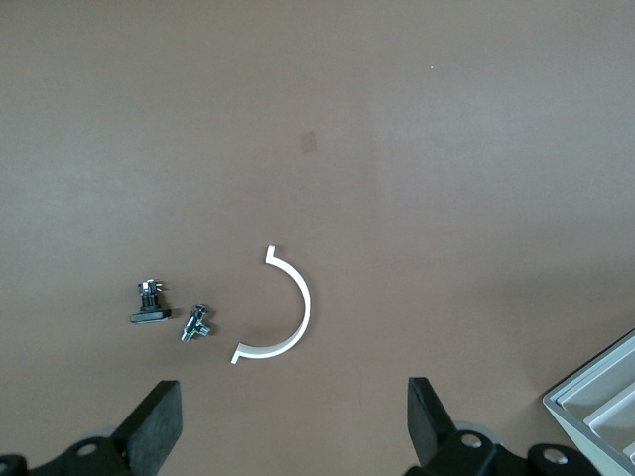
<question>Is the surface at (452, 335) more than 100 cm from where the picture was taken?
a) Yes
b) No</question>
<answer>b</answer>
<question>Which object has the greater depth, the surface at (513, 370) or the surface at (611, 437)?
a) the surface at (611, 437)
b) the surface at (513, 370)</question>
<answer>b</answer>
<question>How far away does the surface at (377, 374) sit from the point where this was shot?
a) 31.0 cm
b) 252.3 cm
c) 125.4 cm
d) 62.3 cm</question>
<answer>d</answer>
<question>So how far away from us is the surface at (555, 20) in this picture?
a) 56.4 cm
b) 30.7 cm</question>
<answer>a</answer>
